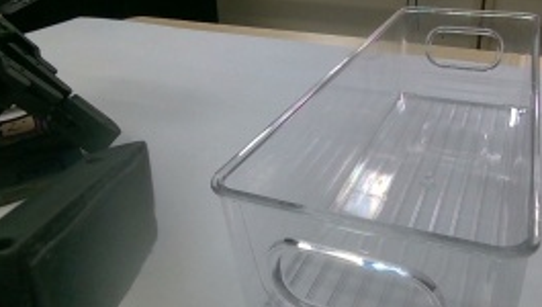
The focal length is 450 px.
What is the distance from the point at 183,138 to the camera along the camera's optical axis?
334mm

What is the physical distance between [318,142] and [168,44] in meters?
0.378

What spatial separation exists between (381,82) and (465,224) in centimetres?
12.1

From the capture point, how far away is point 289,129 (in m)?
0.191

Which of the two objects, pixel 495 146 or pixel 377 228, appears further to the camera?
pixel 495 146

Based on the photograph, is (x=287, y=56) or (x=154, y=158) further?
(x=287, y=56)

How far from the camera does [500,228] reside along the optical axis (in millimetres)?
216

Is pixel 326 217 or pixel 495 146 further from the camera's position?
pixel 495 146

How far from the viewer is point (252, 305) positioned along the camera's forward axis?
17.2cm

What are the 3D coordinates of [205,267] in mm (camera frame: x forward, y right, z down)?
(221, -30, 54)

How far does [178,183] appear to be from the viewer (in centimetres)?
28.6

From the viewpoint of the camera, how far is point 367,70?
27.1 cm

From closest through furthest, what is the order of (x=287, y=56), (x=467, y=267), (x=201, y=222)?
(x=467, y=267) < (x=201, y=222) < (x=287, y=56)

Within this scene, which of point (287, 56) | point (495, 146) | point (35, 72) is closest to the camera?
point (495, 146)

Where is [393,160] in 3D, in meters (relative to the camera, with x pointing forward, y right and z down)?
(0.277, 0.079, 0.004)

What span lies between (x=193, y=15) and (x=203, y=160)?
130.0cm

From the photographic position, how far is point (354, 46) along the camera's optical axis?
20.97 inches

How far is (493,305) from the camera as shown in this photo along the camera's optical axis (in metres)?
0.118

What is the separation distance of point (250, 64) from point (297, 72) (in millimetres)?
59

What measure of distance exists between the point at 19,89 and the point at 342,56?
291mm

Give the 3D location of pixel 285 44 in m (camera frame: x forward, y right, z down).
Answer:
(0.509, 0.018, -0.127)

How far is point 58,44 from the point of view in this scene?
58.2 cm

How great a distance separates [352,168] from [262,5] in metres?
1.581
